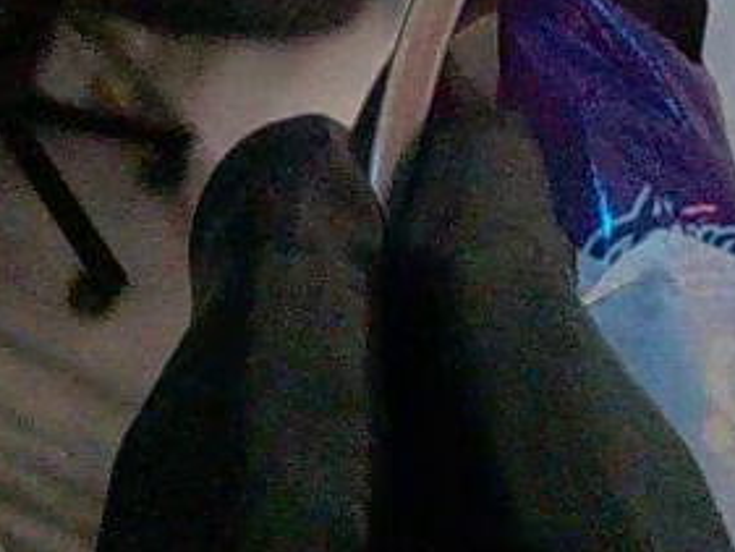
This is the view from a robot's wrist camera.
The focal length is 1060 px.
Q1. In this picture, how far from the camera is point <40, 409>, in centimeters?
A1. Looks like 107.2 centimeters.

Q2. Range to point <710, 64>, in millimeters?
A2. Close to 149 millimeters.

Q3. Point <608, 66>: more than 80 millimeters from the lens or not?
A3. yes

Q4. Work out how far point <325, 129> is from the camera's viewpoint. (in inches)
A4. The depth is 3.6 inches.

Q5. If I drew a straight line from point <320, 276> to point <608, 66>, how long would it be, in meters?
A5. Best guess: 0.074 meters.

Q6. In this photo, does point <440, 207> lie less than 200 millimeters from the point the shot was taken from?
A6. yes

